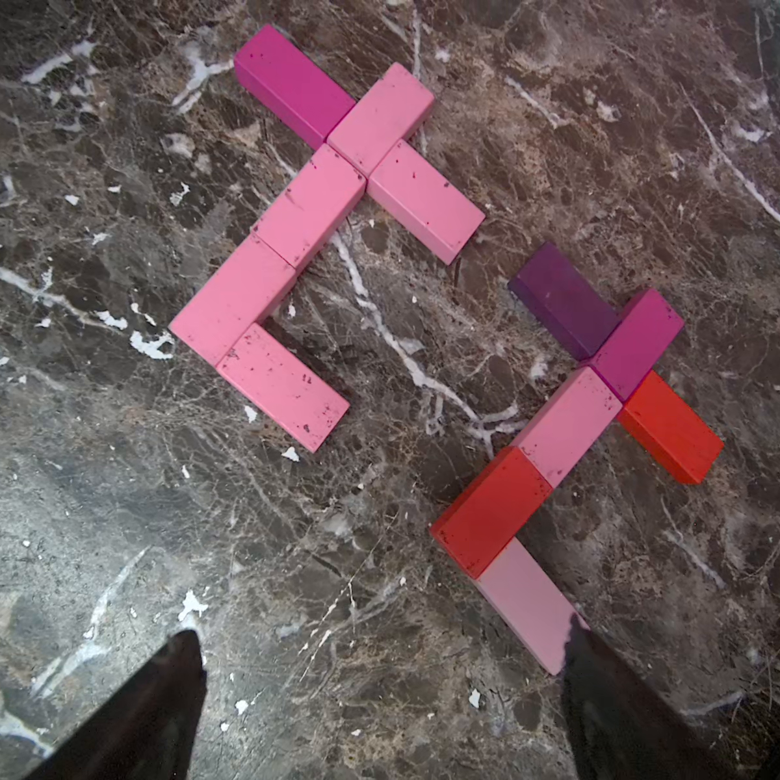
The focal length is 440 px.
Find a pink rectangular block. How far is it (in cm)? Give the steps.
Position in the image: (388, 115)
Opposite edges: (361, 100), (403, 139)
Apparent size = sqrt((403 - 361)^2 + (139 - 100)^2) = 57 px
Actual size ≈ 3.0 cm
Distance = focal length * actual size / apparent size = 440 * 3.0 / 57 = 23.2 cm
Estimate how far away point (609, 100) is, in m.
0.281
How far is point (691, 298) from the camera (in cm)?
27.5
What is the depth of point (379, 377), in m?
0.236
